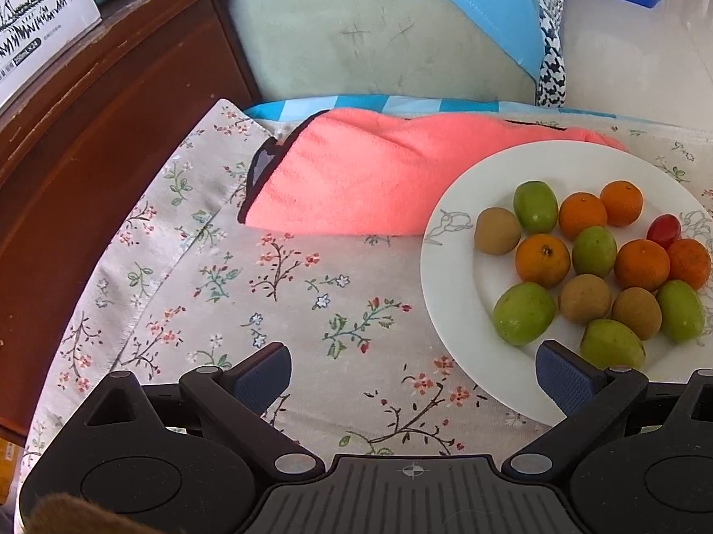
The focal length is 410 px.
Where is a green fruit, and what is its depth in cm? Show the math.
Position in the image: (523, 313)
Edges: (499, 334), (547, 292)
Size in pixels = sqrt((547 - 499)^2 + (334 - 292)^2) = 64 px
Physical size: about 3.3 cm
Distance = focal length * physical size / size in pixels = 410 * 3.3 / 64 = 21.1 cm
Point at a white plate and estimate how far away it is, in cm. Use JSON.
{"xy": [463, 281], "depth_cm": 23.1}
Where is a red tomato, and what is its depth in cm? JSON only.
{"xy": [664, 230], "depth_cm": 22.1}
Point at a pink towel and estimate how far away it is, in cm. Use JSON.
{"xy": [352, 172], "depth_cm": 28.4}
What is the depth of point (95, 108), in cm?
23.2
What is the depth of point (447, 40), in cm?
33.2
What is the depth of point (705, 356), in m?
0.180
